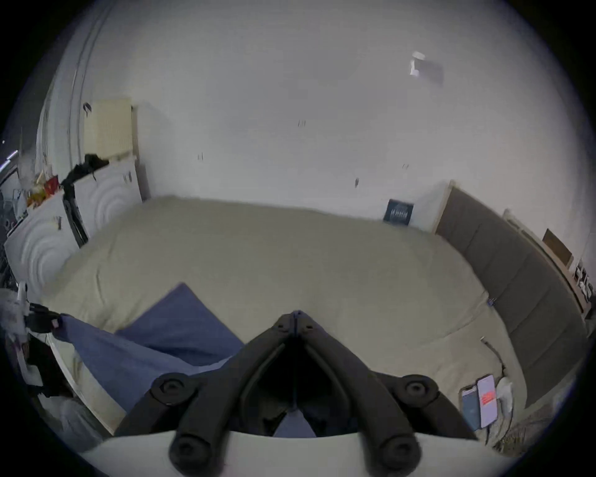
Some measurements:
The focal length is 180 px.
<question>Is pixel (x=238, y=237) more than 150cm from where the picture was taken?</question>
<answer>nope</answer>
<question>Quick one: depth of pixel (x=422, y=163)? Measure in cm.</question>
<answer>79.6cm</answer>
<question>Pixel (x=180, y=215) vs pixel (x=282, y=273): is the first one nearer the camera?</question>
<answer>nope</answer>
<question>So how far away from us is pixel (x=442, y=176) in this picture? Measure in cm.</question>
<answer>79.7cm</answer>
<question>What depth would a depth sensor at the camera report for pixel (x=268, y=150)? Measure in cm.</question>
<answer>91.8cm</answer>
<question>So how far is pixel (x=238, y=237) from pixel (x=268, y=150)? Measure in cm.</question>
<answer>52.6cm</answer>
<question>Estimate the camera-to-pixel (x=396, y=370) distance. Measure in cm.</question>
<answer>30.3cm</answer>
